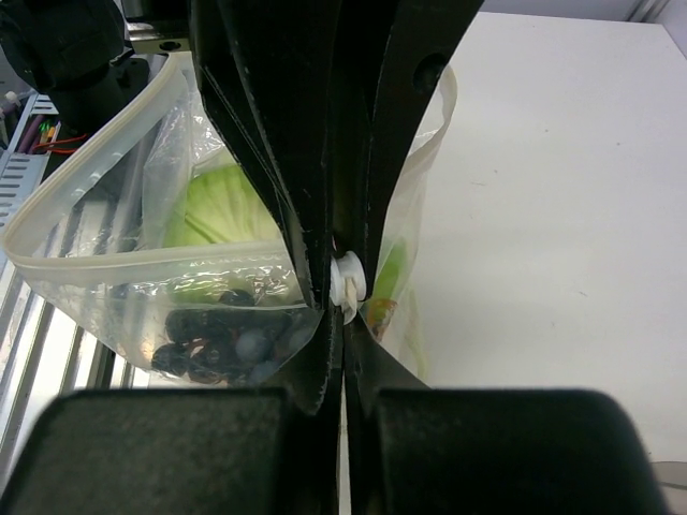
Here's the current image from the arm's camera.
How far do you reckon the surface at (32, 177) is from the surface at (322, 104)?
43.5 centimeters
What's nearer the camera in this picture, the surface at (309, 221) or the surface at (322, 104)?
the surface at (322, 104)
Which sits further from the lens, the surface at (32, 177) or the surface at (377, 353)?
the surface at (32, 177)
